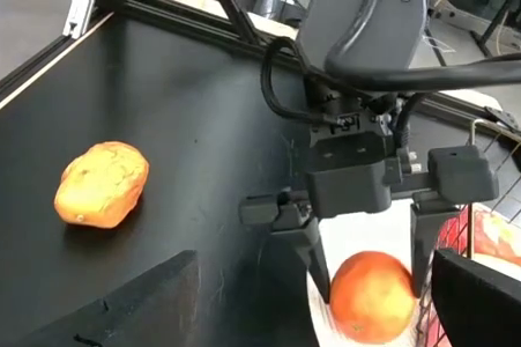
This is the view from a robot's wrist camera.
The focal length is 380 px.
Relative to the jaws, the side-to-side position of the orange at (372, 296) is 52 millimetres to the right.
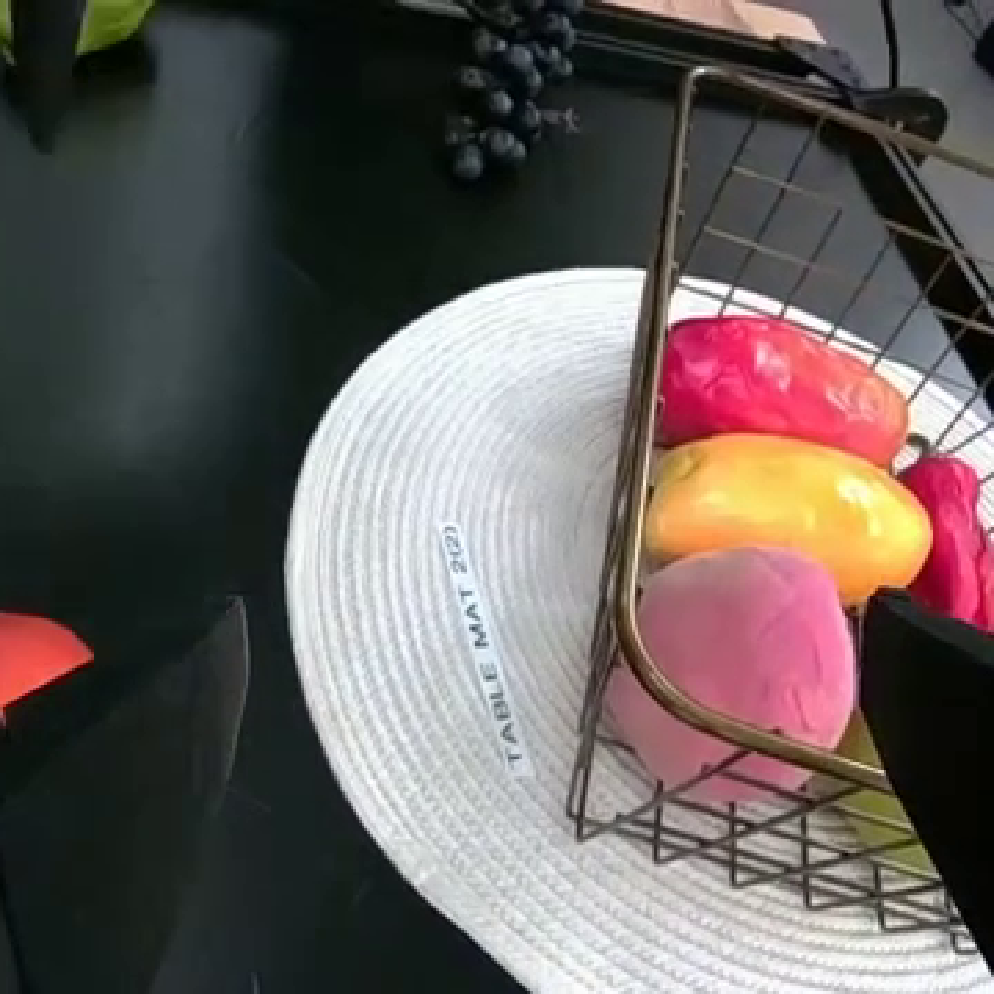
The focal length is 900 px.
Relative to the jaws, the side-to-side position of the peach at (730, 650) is 57 millimetres to the right.
